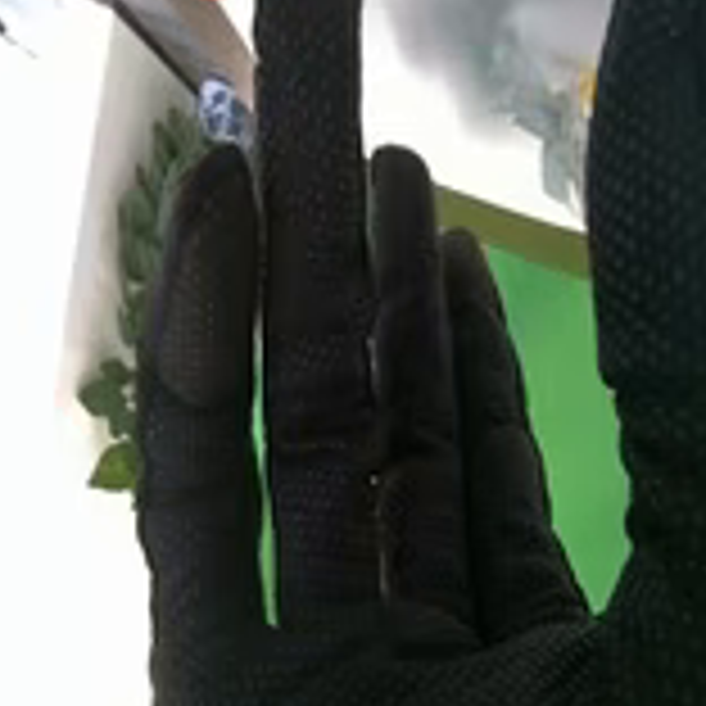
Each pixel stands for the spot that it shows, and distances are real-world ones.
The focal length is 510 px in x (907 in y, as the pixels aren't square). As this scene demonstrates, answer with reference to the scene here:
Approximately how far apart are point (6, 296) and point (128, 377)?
1.937 feet

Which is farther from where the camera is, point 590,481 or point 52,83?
point 52,83

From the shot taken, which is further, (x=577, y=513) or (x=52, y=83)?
(x=52, y=83)

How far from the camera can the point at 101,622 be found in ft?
9.912

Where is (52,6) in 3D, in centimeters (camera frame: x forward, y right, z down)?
(247.2, -142.0, -92.3)

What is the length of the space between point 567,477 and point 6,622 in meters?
2.816

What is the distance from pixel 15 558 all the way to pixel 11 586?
0.267 feet

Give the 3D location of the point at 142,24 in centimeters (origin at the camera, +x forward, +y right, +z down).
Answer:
(271.0, -109.6, -96.6)

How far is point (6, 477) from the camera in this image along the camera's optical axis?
2.612m

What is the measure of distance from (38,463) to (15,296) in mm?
492

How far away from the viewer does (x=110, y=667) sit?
3.115 metres

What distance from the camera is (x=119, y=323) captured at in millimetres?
2845

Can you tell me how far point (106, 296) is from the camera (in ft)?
9.091

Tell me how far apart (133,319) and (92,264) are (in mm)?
248

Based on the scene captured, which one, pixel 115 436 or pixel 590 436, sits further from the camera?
pixel 115 436

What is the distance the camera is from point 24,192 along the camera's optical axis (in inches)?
97.45

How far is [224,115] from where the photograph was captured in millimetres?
2824

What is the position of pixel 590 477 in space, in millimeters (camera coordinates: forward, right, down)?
(989, 472, 139)

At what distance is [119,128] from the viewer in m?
2.717

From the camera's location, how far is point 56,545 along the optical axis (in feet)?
9.137

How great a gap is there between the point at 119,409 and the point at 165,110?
3.122ft
